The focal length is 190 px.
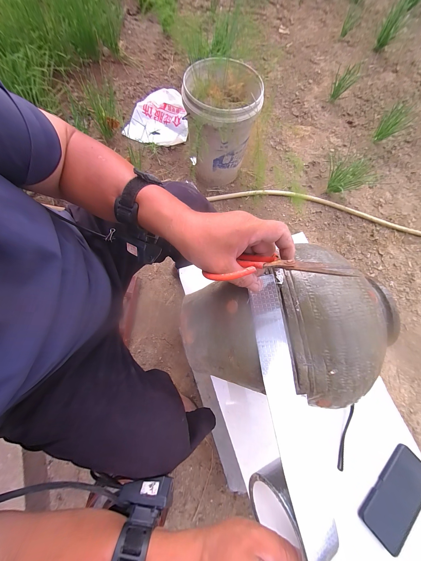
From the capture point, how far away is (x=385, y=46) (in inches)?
50.71

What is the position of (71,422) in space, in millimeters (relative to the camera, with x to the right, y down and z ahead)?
(-201, 205, 272)

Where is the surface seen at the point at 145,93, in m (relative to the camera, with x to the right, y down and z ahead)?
(-0.393, -1.126, 1.133)

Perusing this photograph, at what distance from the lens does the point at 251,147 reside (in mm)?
1030

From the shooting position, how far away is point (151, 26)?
137.9 centimetres

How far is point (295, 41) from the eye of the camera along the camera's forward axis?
134.7 centimetres

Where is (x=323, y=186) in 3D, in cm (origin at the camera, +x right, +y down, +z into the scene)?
(61.0, -50.8, 101.4)

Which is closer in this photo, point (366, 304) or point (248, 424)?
point (366, 304)

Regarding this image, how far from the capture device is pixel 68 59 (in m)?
1.042

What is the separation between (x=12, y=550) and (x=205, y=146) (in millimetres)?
863

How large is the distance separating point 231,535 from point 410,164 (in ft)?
5.703

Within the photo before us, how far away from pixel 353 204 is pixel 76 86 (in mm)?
1627

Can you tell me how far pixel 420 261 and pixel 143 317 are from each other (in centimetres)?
134.8

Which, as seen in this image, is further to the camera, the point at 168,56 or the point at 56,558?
the point at 168,56

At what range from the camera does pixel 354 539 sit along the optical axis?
13.43 inches

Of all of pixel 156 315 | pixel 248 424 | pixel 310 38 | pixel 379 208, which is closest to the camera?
pixel 248 424

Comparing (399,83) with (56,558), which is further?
(399,83)

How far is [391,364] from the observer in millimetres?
795

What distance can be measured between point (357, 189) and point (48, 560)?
4.894 feet

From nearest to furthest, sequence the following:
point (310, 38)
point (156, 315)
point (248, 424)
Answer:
1. point (248, 424)
2. point (156, 315)
3. point (310, 38)

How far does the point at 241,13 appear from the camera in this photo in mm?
1387

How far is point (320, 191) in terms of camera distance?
100.5 cm

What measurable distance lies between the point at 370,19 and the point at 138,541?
9.213 feet
